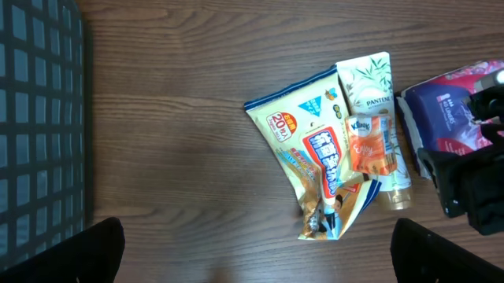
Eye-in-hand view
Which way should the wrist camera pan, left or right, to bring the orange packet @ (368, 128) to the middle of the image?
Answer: Right.
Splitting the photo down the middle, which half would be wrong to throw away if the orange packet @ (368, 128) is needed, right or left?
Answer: Right.
